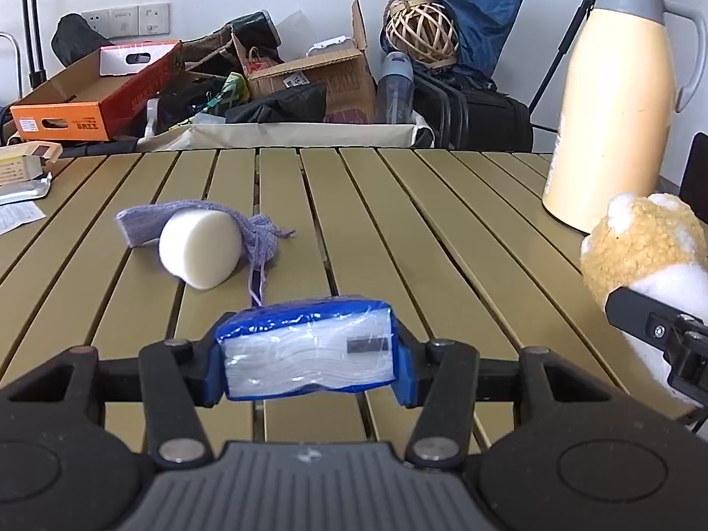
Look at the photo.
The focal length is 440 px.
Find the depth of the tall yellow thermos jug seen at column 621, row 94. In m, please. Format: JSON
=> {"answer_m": 0.349}
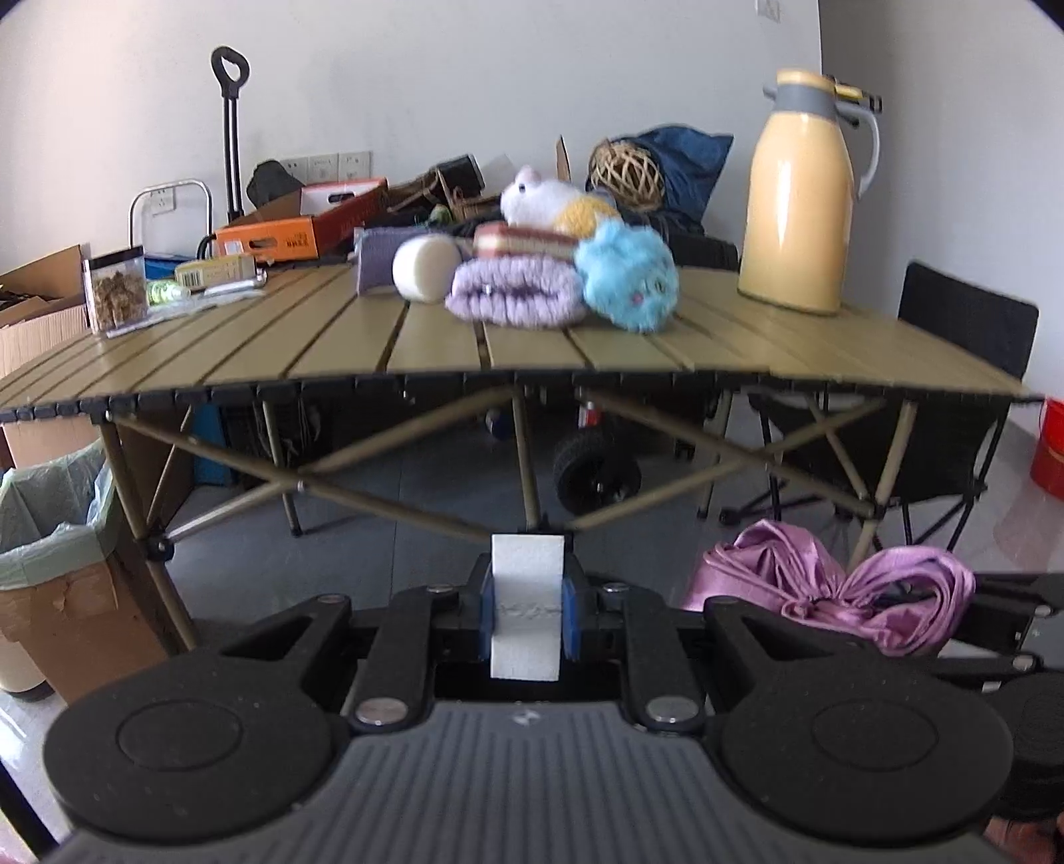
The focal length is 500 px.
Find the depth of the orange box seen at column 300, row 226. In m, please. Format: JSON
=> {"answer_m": 0.701}
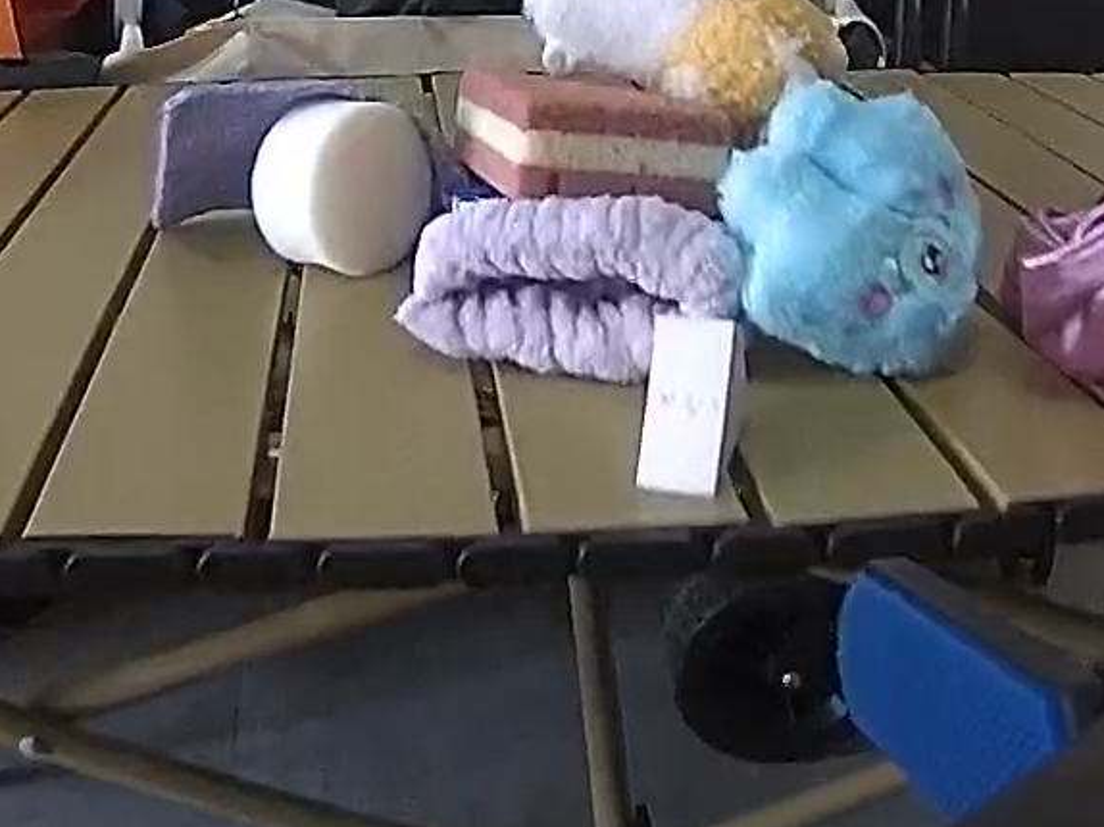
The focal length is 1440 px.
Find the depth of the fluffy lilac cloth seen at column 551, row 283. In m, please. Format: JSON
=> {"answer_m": 0.421}
